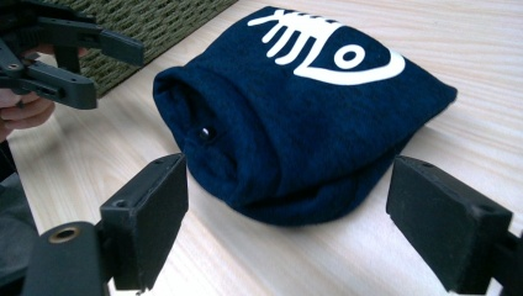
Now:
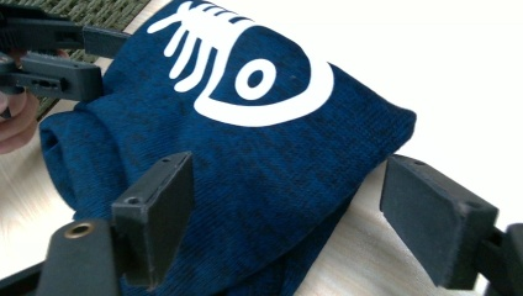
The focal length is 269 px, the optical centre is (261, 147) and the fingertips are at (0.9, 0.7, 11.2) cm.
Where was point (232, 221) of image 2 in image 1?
[331, 138]
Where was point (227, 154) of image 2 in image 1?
[325, 100]
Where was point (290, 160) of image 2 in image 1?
[377, 102]
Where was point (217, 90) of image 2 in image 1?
[315, 63]
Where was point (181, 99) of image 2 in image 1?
[283, 68]
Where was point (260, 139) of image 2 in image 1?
[353, 91]
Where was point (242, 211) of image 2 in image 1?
[339, 132]
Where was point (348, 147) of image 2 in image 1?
[417, 98]
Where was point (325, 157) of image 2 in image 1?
[401, 102]
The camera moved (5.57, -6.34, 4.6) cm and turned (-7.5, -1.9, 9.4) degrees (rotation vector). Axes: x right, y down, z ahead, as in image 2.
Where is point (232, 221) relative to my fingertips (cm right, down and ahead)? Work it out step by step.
In image 1: (331, 138)
Lens distortion: small
Without the rotation = (331, 138) rotated by (7.5, 1.9, -9.4) degrees = (336, 90)
Disparity in y = 90 - 221 = -131 px
Pixels from centre = 90 - 147 = -57 px
Depth = (focal length · move down - pixels from centre · move ahead) / disparity = (269 · (-6.34) - (-57) · 4.6) / (-131) = (-1705.46 - (-262.2)) / (-131) = -1443.26 / (-131) = 11.0 cm
Right of the camera = (x - centre x) · depth / focal length = (232 - 261) · 11.0 / 269 = -1.2 cm
Down from the camera = (y - centre y) · depth / focal length = (221 - 147) · 11.0 / 269 = 3.0 cm
Offset = (right, down, depth) - fingertips = (-1.2, 3.0, 11.0) - (0.9, 0.7, 11.2) = (-2.1, 2.3, -0.2) cm
Between the fingers? no
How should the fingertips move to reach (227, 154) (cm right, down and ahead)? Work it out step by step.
In image 1: (325, 100)
Lens distortion: small
Without the rotation = (325, 100) rotated by (7.5, 1.9, -9.4) degrees = (325, 51)
Disparity in y = 51 - 154 = -103 px
Pixels from centre = 51 - 147 = -96 px
Depth = (focal length · move down - pixels from centre · move ahead) / disparity = (269 · (-6.34) - (-96) · 4.6) / (-103) = (-1705.46 - (-441.6)) / (-103) = -1263.86 / (-103) = 12.3 cm
Right of the camera = (x - centre x) · depth / focal length = (227 - 261) · 12.3 / 269 = -1.6 cm
Down from the camera = (y - centre y) · depth / focal length = (154 - 147) · 12.3 / 269 = 0.3 cm
Offset = (right, down, depth) - fingertips = (-1.6, 0.3, 12.3) - (0.9, 0.7, 11.2) = (-2.5, -0.4, 1.1) cm
Between the fingers? maybe
